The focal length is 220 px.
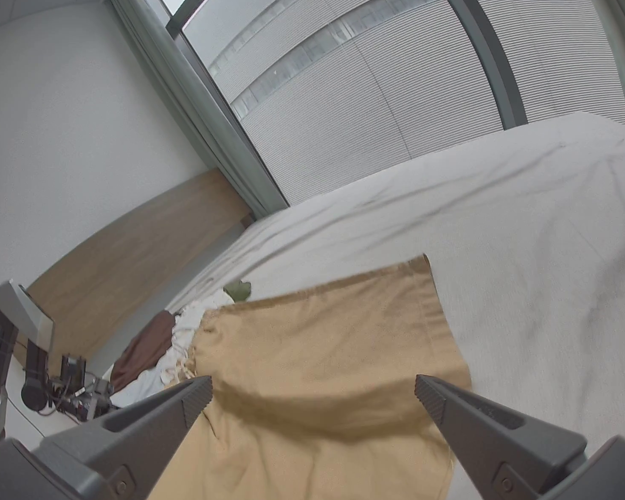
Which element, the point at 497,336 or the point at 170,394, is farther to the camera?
the point at 497,336

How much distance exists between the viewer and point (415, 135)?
0.981 meters

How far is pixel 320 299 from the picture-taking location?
1.204 ft

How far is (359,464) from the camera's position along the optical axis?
0.429ft

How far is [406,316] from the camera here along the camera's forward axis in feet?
0.776

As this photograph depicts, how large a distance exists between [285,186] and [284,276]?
1022 mm

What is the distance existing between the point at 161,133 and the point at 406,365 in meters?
1.671

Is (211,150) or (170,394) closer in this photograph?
(170,394)

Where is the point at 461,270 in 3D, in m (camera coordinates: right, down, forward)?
(0.199, 0.024, 0.259)

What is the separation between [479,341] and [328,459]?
180 mm

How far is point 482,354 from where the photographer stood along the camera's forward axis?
15.7 cm

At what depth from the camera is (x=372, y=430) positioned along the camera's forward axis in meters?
0.150

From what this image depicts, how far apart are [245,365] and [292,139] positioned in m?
1.262

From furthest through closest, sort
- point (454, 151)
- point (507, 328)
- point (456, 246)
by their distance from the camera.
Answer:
1. point (454, 151)
2. point (456, 246)
3. point (507, 328)

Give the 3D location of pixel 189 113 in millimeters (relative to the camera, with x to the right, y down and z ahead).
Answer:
(-762, -866, 1160)

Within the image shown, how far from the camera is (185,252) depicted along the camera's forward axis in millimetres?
1077

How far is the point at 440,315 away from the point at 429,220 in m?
0.246

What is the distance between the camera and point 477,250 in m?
0.271

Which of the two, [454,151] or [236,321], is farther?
[454,151]

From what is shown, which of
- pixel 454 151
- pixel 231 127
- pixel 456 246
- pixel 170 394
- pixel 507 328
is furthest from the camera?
pixel 231 127

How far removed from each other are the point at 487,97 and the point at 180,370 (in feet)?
4.955

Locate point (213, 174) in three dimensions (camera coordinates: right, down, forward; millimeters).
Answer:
(-650, -505, 1353)

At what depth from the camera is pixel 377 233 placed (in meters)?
0.474
